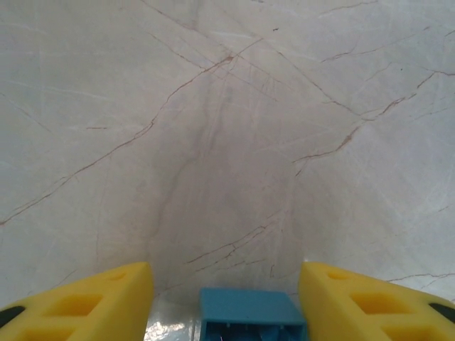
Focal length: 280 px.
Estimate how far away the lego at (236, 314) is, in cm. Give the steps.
True span ≈ 3.2 cm
Edge pixels: (201, 314), (301, 314)
Span in pixels = 301 - 201 = 100 px
Depth = focal length · true span / span in pixels = 280 · 3.2 / 100 = 9.0 cm
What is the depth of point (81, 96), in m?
0.094
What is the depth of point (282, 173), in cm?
10.4
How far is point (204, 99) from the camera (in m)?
0.099
